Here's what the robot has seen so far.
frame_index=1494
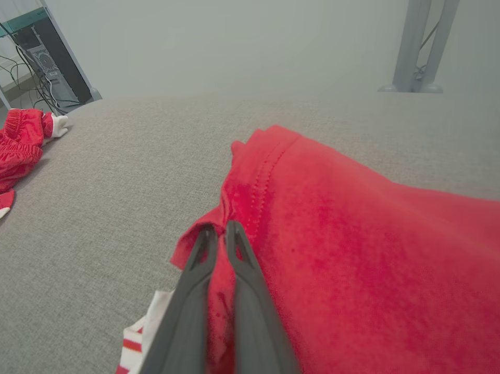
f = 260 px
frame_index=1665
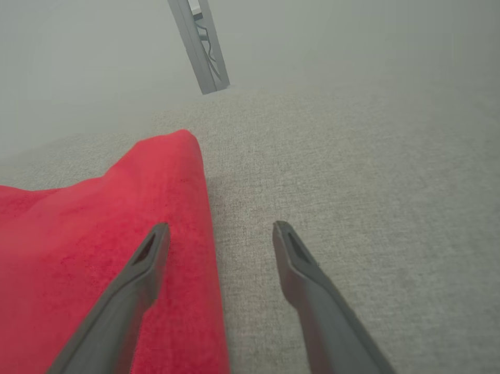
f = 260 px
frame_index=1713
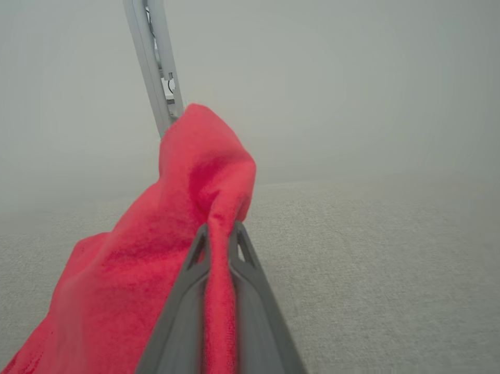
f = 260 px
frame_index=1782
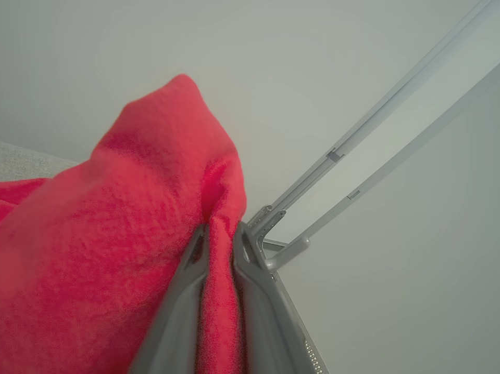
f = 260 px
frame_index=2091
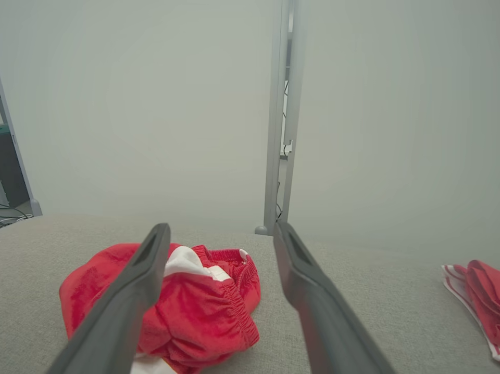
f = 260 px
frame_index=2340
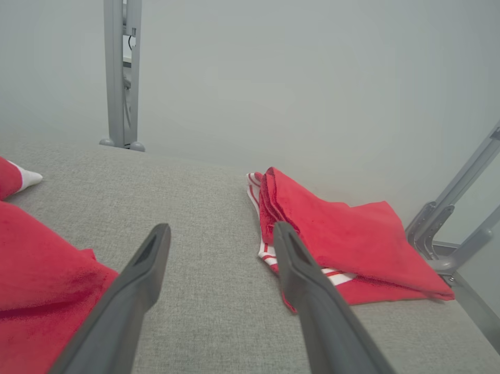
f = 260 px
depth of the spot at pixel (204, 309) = 7.0 inches
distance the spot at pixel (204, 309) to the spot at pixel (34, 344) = 4.0 inches
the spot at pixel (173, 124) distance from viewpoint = 26.2 inches
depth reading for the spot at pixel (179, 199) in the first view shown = 7.4 inches
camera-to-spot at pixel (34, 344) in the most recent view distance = 4.5 inches
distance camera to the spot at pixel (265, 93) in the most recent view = 25.8 inches
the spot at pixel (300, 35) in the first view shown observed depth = 22.3 inches
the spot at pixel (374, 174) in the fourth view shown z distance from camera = 29.2 inches
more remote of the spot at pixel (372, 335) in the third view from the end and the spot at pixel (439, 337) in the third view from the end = the spot at pixel (372, 335) in the third view from the end
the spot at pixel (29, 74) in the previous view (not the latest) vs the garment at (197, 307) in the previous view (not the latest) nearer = the garment at (197, 307) in the previous view (not the latest)
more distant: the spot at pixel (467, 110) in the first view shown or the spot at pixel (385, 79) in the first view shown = the spot at pixel (385, 79) in the first view shown
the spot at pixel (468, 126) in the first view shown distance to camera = 8.2 inches
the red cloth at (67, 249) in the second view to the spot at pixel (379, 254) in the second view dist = 5.4 inches
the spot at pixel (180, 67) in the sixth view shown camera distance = 23.6 inches
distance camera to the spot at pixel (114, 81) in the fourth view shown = 18.0 inches
